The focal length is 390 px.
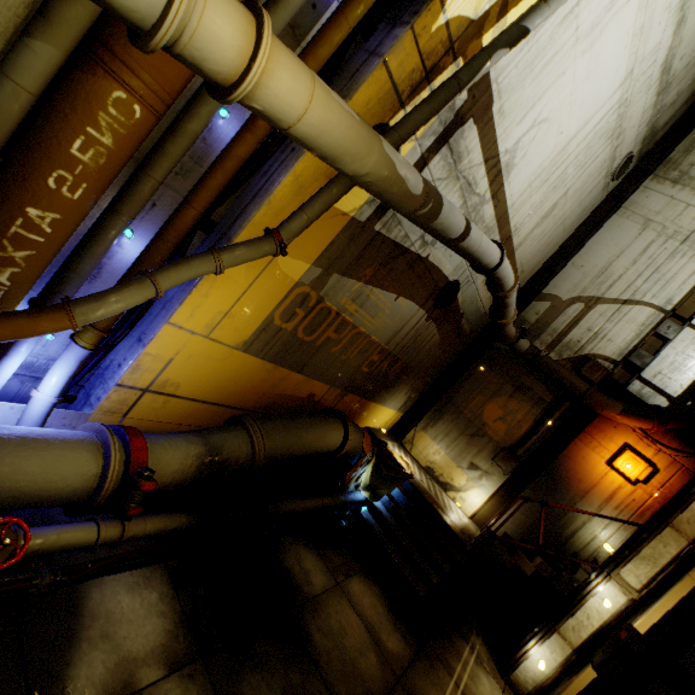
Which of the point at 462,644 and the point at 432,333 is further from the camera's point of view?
the point at 432,333

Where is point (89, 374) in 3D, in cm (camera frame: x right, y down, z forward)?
(-342, 35, 509)

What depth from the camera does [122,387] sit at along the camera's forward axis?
4997mm

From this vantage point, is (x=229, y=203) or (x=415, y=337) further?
(x=415, y=337)

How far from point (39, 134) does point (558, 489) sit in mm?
12414

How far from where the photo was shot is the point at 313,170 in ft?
15.4

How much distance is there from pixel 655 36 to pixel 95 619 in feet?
42.6

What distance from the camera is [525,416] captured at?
1142 cm

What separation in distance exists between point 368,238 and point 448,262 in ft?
9.19

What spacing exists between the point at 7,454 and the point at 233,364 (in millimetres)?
3030

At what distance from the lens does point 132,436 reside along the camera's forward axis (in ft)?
14.4

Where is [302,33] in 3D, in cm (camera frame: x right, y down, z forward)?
(-49, -339, 405)

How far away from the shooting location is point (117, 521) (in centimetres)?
412

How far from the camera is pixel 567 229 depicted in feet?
38.0

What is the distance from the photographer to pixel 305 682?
183 inches

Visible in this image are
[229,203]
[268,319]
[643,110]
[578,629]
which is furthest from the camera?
[643,110]

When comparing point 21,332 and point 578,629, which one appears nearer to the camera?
point 21,332

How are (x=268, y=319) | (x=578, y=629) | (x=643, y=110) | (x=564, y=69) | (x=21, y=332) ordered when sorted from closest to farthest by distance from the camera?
(x=21, y=332) → (x=268, y=319) → (x=564, y=69) → (x=578, y=629) → (x=643, y=110)

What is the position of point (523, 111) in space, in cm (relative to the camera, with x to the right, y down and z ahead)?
(303, -408, 658)

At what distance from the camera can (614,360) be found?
426 inches

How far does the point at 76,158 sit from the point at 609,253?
521 inches

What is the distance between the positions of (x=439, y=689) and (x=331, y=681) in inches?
99.3

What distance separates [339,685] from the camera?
16.3 feet
